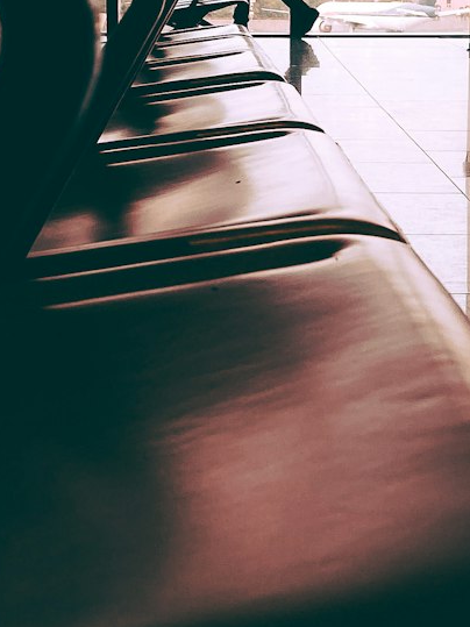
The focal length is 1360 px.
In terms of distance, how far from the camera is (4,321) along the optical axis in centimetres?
87

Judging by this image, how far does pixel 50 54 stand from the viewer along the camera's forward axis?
0.39 meters

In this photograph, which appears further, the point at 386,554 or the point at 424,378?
the point at 424,378

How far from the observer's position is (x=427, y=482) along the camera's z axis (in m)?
0.58

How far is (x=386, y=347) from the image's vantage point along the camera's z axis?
752mm

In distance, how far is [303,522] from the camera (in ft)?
1.82

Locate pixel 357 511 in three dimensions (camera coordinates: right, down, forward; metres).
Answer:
(0.05, 0.08, 0.56)

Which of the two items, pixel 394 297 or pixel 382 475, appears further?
pixel 394 297

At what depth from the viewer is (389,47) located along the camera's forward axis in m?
9.16

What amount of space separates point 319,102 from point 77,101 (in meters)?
5.41

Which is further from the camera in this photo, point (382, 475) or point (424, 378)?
point (424, 378)

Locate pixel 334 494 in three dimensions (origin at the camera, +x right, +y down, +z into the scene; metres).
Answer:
(0.04, 0.07, 0.58)

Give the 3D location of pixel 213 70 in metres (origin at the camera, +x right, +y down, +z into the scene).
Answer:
(-0.04, -0.47, 2.60)

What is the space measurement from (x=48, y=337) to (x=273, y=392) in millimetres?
183

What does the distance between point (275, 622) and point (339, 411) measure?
196mm

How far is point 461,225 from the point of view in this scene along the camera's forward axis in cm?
315

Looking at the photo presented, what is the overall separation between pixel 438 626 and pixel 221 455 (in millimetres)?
176

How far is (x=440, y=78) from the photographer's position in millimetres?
6939

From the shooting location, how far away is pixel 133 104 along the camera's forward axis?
223cm

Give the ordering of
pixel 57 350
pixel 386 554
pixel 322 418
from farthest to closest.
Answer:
pixel 57 350 > pixel 322 418 > pixel 386 554

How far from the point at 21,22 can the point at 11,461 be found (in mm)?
299

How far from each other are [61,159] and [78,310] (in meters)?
0.48

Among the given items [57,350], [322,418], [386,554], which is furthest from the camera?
[57,350]
